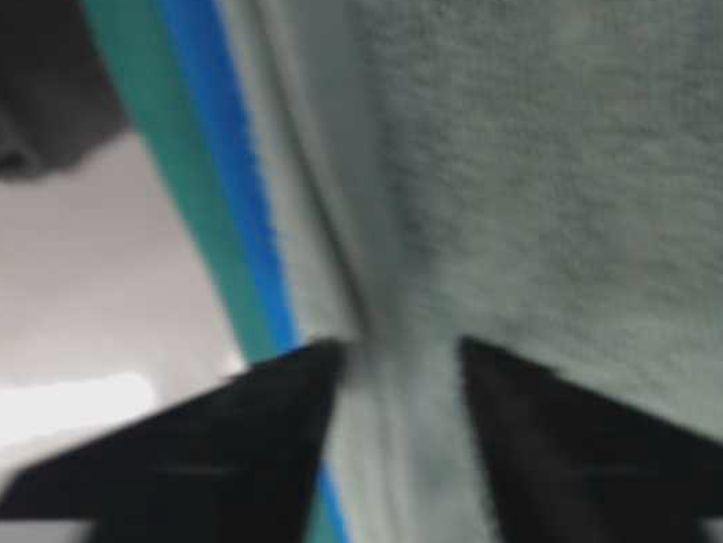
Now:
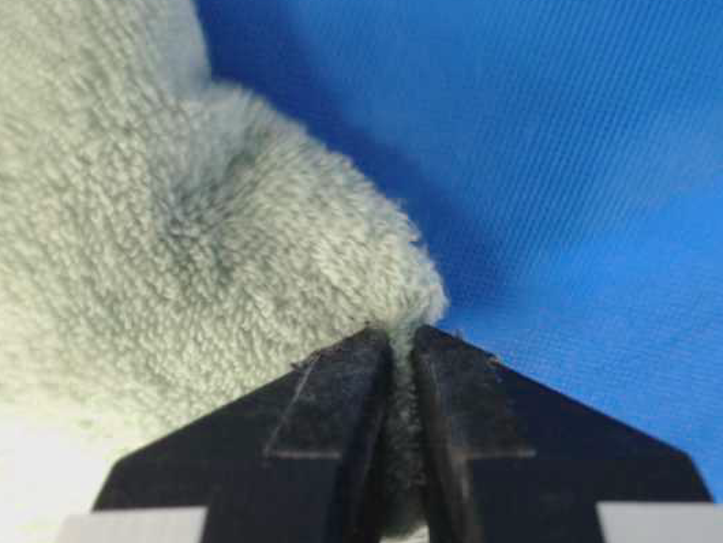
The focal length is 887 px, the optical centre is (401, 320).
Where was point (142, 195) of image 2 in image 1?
out of view
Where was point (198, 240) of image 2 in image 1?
out of view
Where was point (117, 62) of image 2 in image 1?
out of view
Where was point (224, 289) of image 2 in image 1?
out of view
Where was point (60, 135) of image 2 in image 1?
out of view
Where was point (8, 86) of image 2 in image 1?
out of view
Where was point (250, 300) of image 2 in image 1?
out of view
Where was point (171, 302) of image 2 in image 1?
out of view
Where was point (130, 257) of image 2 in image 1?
out of view
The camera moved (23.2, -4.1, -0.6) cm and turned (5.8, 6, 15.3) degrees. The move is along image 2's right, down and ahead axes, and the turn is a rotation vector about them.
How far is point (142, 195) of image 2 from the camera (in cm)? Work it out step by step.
Match in image 1: out of view, so can't triangulate
Estimated depth ≈ 14.3 cm
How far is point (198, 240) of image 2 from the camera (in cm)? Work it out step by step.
Match in image 1: out of view, so can't triangulate
Estimated depth ≈ 14.6 cm
